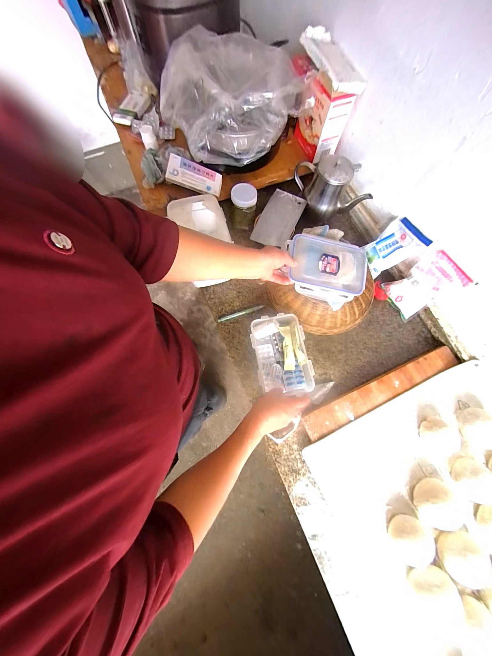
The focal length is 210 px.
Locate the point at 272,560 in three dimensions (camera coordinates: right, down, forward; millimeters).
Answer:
(128, 1139, 1031)

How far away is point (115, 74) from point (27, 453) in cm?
116.4

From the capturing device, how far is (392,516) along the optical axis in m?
0.443

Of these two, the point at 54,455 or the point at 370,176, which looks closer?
the point at 54,455

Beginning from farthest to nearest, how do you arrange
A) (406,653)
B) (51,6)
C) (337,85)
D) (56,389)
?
(51,6) → (337,85) → (406,653) → (56,389)

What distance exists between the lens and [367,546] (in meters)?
0.443

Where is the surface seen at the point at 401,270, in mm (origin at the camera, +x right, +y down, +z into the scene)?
(444, -165, 601)

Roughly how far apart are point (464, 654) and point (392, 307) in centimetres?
69.2

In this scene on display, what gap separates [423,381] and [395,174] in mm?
524

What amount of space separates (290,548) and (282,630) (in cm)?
32.5

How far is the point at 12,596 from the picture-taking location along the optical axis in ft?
0.311

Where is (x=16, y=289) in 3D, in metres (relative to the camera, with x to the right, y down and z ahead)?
(-0.142, -0.024, 0.130)

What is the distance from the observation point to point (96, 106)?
1117mm

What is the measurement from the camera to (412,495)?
455 mm

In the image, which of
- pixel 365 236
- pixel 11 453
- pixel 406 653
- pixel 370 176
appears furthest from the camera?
pixel 365 236

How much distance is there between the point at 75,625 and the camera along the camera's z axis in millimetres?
112

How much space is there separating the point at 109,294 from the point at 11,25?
66.84 inches

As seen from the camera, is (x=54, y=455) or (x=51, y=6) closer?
(x=54, y=455)

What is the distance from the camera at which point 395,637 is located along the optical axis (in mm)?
400

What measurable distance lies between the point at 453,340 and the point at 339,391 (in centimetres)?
32.3

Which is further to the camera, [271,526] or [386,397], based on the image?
[271,526]

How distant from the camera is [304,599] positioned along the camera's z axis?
38.53 inches

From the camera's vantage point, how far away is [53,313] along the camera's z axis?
0.145 m
